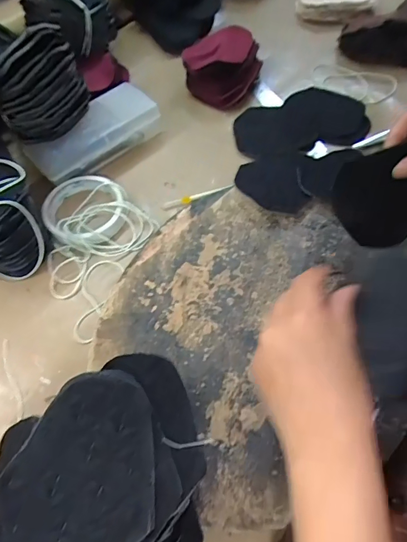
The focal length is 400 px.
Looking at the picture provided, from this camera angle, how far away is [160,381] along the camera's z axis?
0.298 metres

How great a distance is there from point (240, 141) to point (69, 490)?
418mm

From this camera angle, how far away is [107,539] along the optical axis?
23.7 cm

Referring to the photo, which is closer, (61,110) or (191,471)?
(191,471)

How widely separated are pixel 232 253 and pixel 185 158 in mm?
147

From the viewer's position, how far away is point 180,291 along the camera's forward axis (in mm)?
391

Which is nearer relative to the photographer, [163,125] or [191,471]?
[191,471]

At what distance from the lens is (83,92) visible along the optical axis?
1.478 ft

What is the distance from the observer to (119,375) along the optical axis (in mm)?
287

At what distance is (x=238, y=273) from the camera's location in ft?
1.305

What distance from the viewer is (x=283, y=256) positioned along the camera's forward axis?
0.403 m

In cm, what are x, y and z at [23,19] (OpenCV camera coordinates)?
(-21.9, -30.7, 48.4)

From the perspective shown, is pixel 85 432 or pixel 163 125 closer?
pixel 85 432

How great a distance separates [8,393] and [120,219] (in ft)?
0.659

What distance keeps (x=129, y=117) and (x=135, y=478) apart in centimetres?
39.0

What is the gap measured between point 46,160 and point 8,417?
0.886 feet

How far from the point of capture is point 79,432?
26.5 centimetres

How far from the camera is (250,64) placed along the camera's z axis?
51.5 cm

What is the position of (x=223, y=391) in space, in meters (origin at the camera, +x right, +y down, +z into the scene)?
(0.017, 0.104, 0.341)

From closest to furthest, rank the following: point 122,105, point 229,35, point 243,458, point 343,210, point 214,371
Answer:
point 243,458, point 214,371, point 343,210, point 122,105, point 229,35

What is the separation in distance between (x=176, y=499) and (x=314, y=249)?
26.4cm

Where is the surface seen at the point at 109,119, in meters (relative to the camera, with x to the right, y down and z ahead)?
(-0.112, -0.180, 0.471)

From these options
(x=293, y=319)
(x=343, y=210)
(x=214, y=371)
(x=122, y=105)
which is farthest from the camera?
(x=122, y=105)
